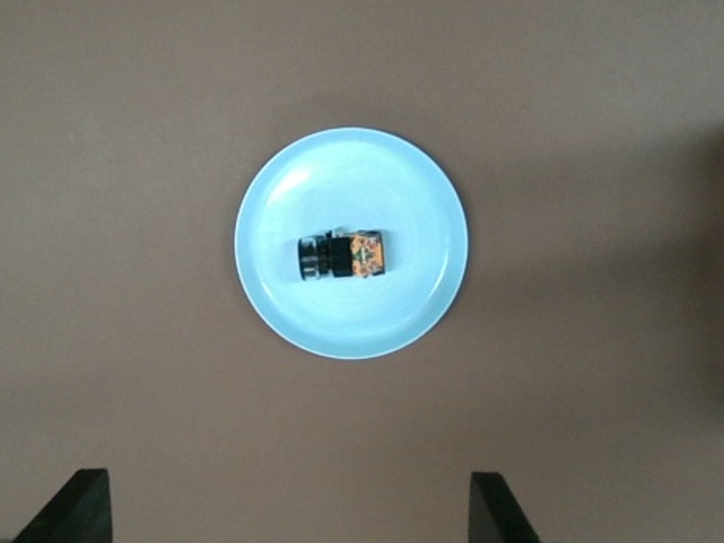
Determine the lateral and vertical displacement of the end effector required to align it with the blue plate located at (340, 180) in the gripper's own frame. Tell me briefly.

It's 19 millimetres to the right and 109 millimetres up.

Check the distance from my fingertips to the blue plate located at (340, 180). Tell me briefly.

I'd put it at 353 millimetres.

